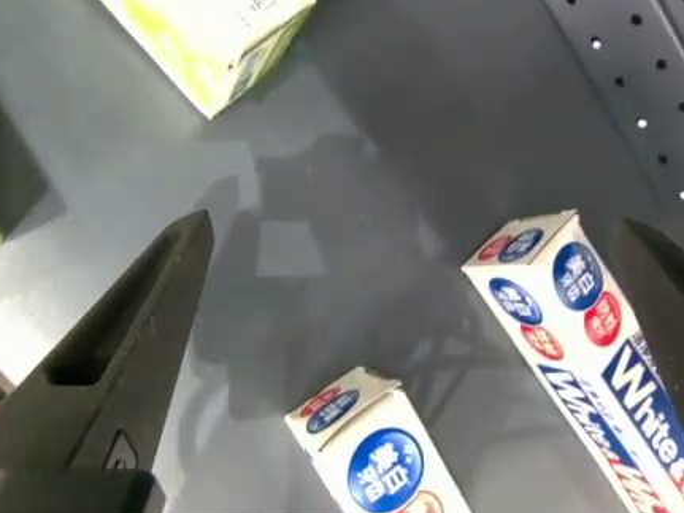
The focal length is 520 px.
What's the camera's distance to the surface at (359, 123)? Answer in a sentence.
The camera is separated from the surface at (359, 123) by 22.4 centimeters.
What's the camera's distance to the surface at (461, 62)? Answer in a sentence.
Judging by eye, the surface at (461, 62) is 24.4 centimeters from the camera.
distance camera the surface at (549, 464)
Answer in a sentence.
The distance between the lens and the surface at (549, 464) is 25.2 centimeters.
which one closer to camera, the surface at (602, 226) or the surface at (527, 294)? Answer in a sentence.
Between the surface at (602, 226) and the surface at (527, 294), the lens is nearest to the surface at (527, 294).
